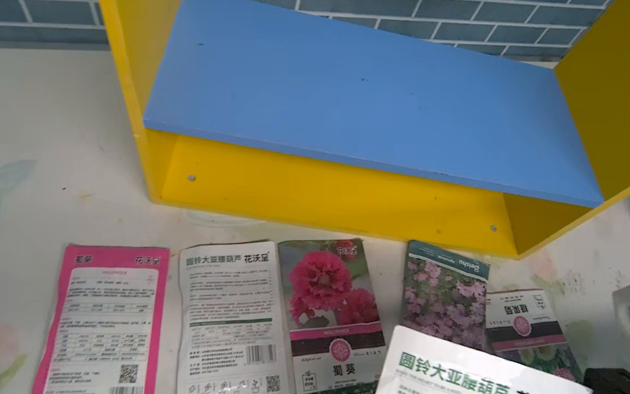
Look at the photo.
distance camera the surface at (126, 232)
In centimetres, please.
42.5
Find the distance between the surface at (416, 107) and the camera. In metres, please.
0.426
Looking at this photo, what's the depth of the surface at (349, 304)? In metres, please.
0.444
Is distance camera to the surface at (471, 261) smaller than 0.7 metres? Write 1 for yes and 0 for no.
1
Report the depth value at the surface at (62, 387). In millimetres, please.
333
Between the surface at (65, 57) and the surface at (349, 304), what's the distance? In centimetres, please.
52.3
